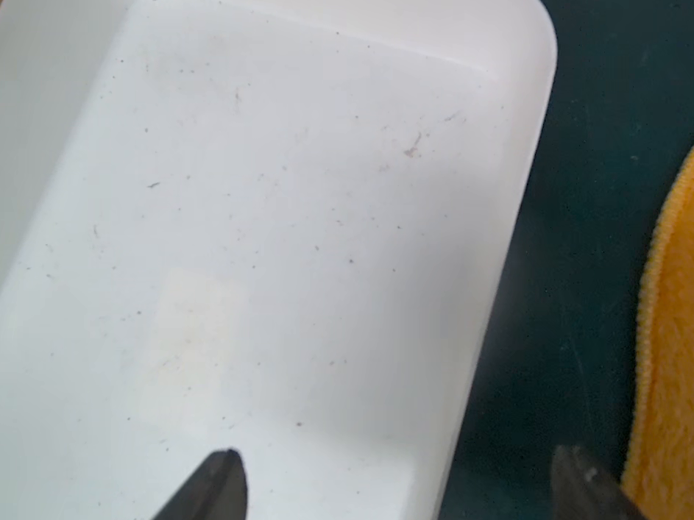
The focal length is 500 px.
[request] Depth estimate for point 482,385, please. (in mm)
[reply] 171 millimeters
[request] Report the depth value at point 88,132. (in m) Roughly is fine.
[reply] 0.21 meters
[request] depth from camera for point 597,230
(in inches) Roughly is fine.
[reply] 7 inches
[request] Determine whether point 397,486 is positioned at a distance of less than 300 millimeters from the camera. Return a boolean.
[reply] true
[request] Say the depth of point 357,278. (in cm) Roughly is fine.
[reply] 18 centimeters
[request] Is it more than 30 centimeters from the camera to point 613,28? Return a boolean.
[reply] false
